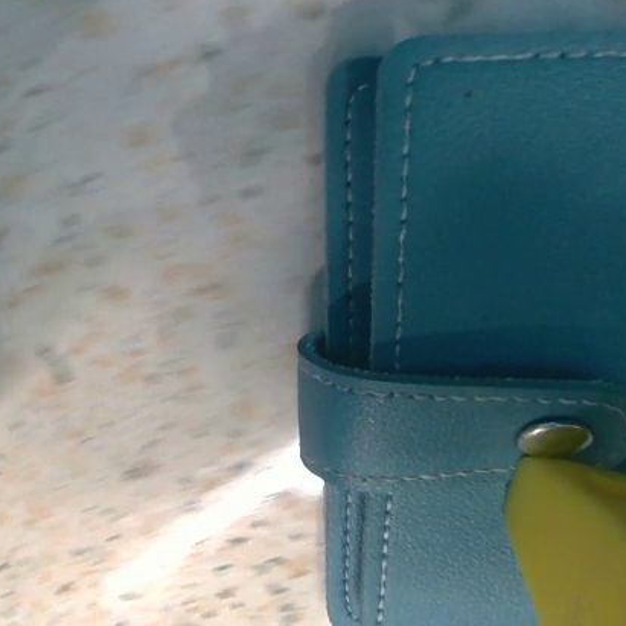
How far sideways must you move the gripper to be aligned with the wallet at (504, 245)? Right: 36 millimetres
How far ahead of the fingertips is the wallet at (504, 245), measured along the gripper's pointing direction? 7 millimetres
